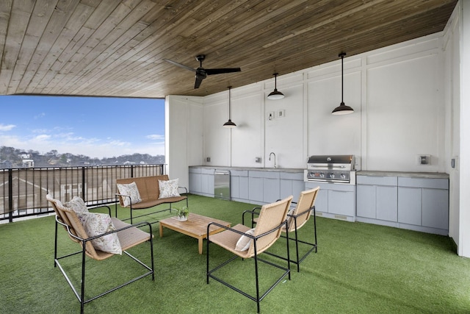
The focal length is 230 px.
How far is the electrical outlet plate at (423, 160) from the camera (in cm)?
408.6
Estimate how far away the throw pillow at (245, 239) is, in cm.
212.7
